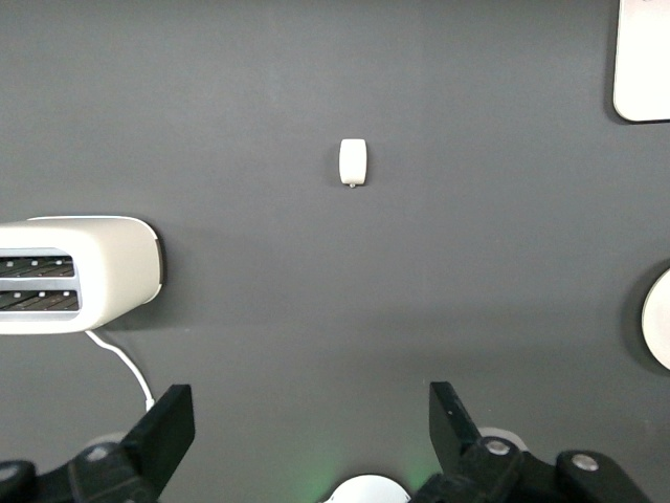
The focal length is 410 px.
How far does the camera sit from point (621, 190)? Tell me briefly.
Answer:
That's 0.589 meters.
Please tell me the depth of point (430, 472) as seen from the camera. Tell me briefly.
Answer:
Roughly 0.680 meters from the viewpoint.
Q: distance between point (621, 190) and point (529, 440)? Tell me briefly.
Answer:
Roughly 0.419 meters.
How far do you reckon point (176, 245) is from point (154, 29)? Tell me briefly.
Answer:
approx 0.311 meters
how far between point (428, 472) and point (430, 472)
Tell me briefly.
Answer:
It comes to 0.004 meters.
